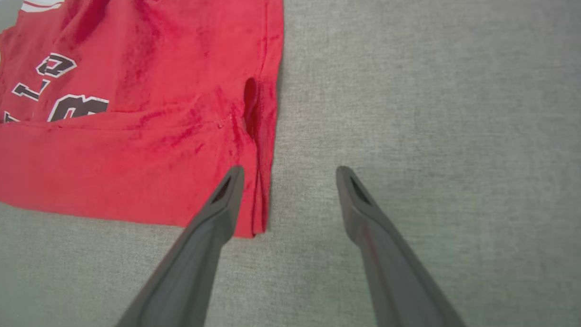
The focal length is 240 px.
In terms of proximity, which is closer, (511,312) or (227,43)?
(511,312)

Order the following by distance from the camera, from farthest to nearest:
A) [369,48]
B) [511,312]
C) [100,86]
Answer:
[100,86], [369,48], [511,312]

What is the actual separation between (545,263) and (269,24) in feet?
0.741

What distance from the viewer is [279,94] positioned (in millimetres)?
162

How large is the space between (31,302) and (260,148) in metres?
0.246

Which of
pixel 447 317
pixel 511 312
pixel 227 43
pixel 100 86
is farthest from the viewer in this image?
pixel 100 86

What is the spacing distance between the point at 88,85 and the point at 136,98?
0.233 feet

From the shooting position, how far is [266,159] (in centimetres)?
15.2

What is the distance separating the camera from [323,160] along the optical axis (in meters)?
0.147

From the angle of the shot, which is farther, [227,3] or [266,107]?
[227,3]

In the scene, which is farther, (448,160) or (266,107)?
(266,107)

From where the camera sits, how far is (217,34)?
0.603 ft

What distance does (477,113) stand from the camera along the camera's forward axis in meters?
0.134

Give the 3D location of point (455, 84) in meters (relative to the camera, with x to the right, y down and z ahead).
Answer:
(0.100, -0.048, 0.139)

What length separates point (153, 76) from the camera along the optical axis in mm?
190

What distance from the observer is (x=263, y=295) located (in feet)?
0.469

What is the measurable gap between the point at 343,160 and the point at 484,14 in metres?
0.133

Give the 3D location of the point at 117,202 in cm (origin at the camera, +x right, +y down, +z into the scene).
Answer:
(-13.2, 2.9, 17.3)

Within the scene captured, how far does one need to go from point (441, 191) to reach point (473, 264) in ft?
0.134

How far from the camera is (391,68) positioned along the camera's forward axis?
15.0 cm

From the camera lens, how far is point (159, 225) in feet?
0.541

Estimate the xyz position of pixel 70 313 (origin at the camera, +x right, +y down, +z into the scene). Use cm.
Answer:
(-17.8, 12.1, 17.6)

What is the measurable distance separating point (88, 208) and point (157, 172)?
70mm
